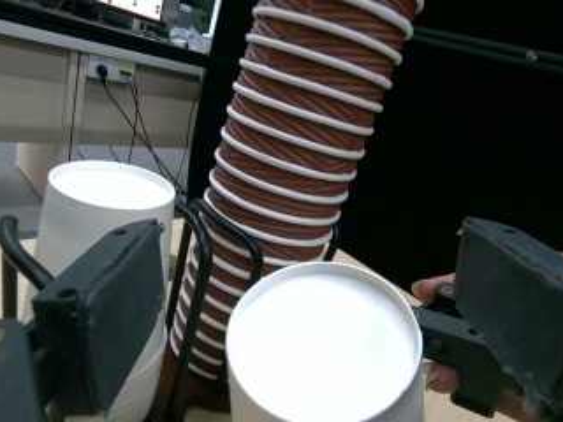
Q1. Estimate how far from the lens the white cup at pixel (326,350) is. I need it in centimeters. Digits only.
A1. 10

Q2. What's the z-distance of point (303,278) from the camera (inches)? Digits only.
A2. 5

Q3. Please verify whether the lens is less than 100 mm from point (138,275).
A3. yes

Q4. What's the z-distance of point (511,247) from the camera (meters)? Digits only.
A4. 0.08

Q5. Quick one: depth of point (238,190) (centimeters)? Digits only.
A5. 22

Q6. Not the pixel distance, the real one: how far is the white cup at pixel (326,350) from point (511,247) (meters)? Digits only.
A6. 0.05

